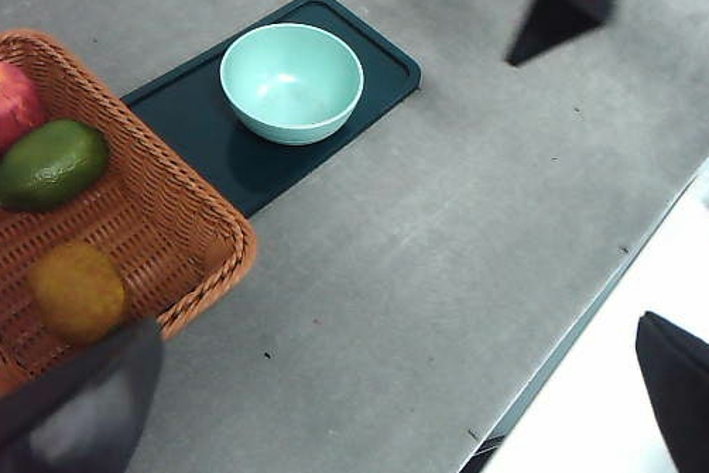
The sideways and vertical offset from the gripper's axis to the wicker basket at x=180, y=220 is 17 cm left and 13 cm down.
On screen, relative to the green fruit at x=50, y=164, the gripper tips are lower.
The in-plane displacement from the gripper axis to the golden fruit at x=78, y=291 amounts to 21 cm left and 14 cm down.
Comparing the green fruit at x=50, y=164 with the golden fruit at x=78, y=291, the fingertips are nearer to the golden fruit.
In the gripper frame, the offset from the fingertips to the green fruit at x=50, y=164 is 25 cm left, 8 cm down and 33 cm forward.
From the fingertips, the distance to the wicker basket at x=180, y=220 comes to 40 cm.
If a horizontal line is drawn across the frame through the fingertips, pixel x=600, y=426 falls below it.
